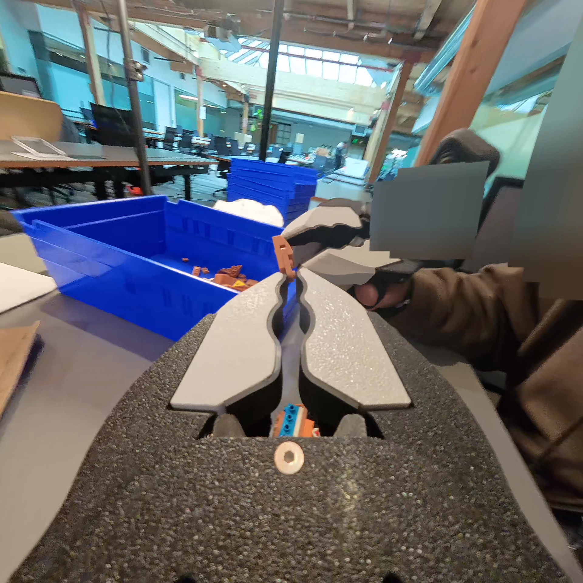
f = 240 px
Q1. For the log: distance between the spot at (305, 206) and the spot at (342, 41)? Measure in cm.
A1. Roughly 582.7 centimetres

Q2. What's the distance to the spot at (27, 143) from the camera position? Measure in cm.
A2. Roughly 135.8 centimetres

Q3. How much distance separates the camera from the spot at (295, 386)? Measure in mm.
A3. Roughly 258 millimetres

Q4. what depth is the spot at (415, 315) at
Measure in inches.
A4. Roughly 12.4 inches

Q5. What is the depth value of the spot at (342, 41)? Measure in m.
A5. Roughly 4.694 metres

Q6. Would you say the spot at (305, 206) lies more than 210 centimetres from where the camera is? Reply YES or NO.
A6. NO

